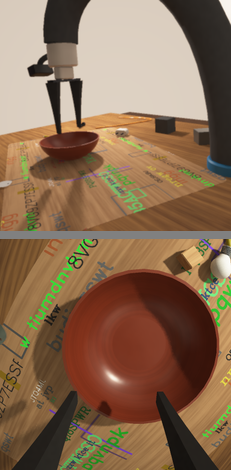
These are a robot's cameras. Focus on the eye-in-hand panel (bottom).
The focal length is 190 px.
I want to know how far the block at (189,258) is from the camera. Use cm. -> 16.9 cm
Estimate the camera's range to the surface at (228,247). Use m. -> 0.163 m
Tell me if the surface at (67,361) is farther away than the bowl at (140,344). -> no
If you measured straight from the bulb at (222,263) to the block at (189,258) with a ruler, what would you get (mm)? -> 39 mm
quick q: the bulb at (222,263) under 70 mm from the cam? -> no
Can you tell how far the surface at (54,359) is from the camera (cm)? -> 22.0 cm
